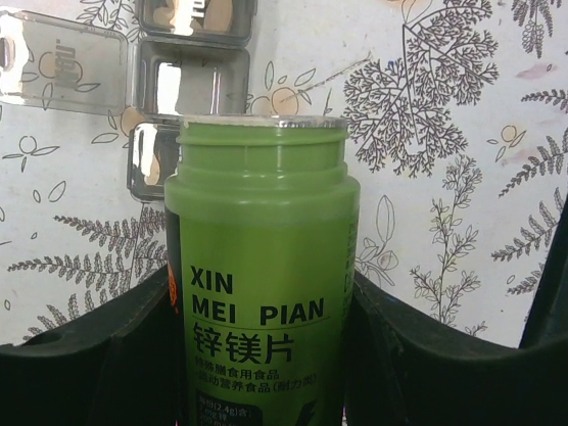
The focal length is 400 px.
Seen from the camera, the point at (89, 128) lies further off than the point at (108, 367) by about 8.5cm.
Of the point at (563, 288) and the point at (266, 329), the one in front from the camera's view is the point at (266, 329).
Between the point at (289, 209) and the point at (557, 197), the greater distance from the camera belongs to the point at (557, 197).
